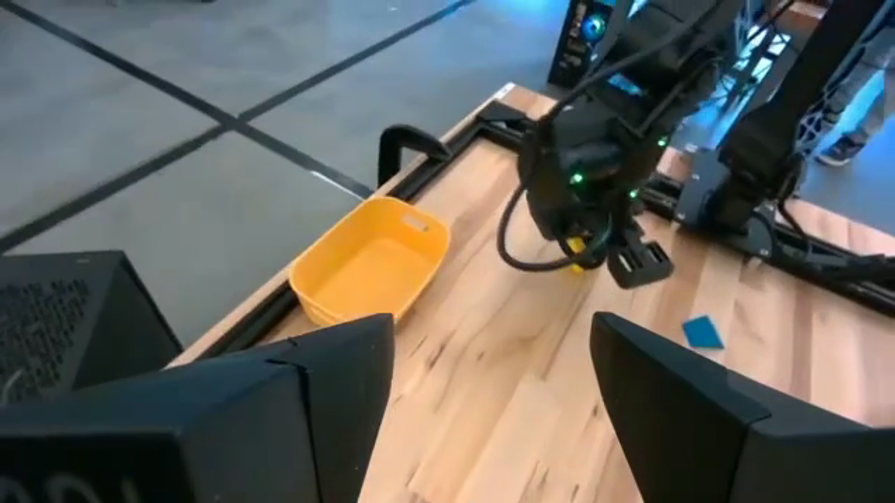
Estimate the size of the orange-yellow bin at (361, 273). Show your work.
True span ≈ 16.3 cm
Edge pixels: (314, 322), (424, 213)
Apparent span = √((424 − 314)² + (322 − 213)²) = 155 px
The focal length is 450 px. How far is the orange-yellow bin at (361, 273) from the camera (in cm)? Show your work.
Distance from the camera = focal length × true span / apparent span = 450 × 16.3 / 155 = 47.3 cm
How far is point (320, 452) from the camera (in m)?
0.06
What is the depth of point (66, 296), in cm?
72.4
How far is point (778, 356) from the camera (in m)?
0.49
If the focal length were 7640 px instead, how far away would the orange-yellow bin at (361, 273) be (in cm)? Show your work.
Distance from the camera = focal length × true span / apparent span = 7640 × 16.3 / 155 = 803.4 cm
